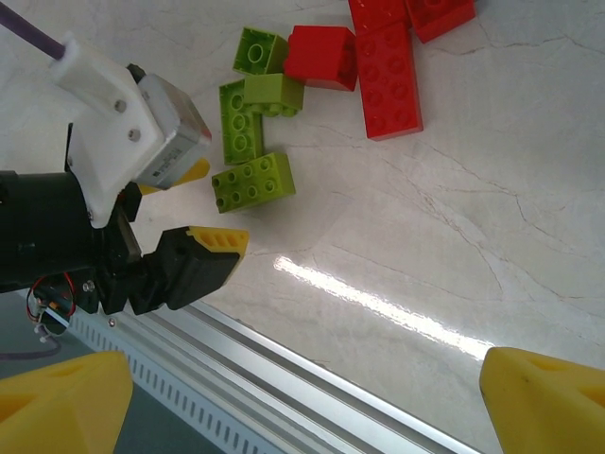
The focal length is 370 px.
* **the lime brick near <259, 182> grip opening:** 3 centimeters.
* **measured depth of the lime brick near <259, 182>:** 28 centimeters.
